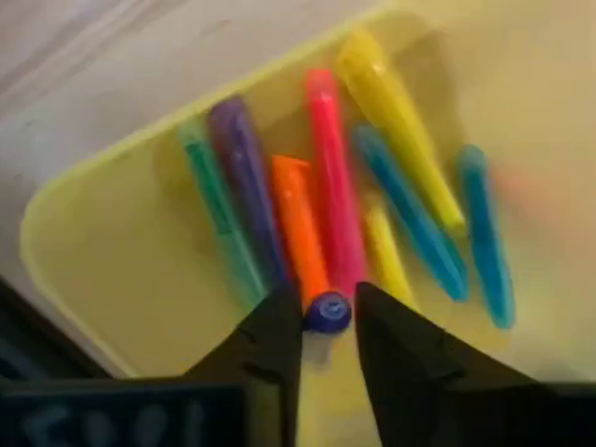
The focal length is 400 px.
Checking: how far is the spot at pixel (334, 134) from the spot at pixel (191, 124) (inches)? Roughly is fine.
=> 2 inches
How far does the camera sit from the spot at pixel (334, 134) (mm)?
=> 134 millimeters
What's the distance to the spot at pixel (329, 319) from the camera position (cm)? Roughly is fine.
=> 11 centimeters
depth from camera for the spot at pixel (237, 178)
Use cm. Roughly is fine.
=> 14 centimeters
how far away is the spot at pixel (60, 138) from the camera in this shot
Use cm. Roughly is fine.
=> 13 centimeters
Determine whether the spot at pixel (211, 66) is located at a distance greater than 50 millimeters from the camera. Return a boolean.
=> True
